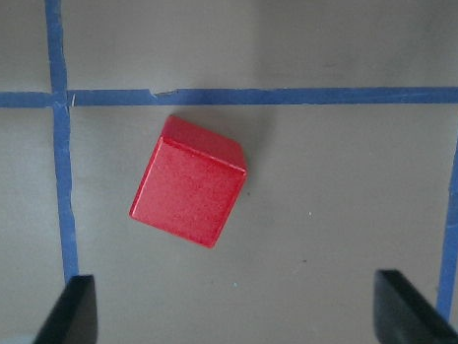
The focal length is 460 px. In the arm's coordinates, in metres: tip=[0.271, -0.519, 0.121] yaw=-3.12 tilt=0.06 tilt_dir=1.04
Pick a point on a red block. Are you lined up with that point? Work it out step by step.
Red block: at (194, 175)
Where the gripper would land: (225, 203)
Gap right in the image: about -0.016 m
Gap up in the image: about 0.015 m
Image right, in the arm's axes = (cos(yaw), sin(yaw)) = (cos(-3.12), sin(-3.12)) = (-1.000, -0.022)
Image up, in the arm's axes = (-sin(yaw), cos(yaw)) = (0.022, -1.000)
Move = gap right * image right + gap up * image up = -0.016 * (-1.000, -0.022) + 0.015 * (0.022, -1.000) = (0.016, -0.015) m
New position = tip + move = (0.271, -0.519) + (0.016, -0.015) = (0.287, -0.534) m
Length of the move = sqrt(0.016^2 + (-0.015)^2) = 0.022 m
Lined up (within 0.02 m)? 0.022 >= 0.02, so no
